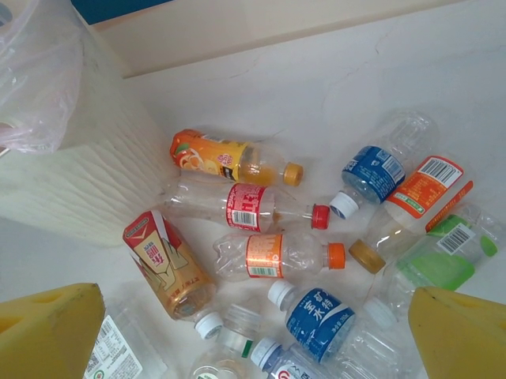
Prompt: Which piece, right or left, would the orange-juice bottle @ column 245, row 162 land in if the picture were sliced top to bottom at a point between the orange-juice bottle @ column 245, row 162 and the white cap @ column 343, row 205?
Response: Left.

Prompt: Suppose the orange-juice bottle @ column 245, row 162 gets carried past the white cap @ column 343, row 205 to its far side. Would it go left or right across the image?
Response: Right.

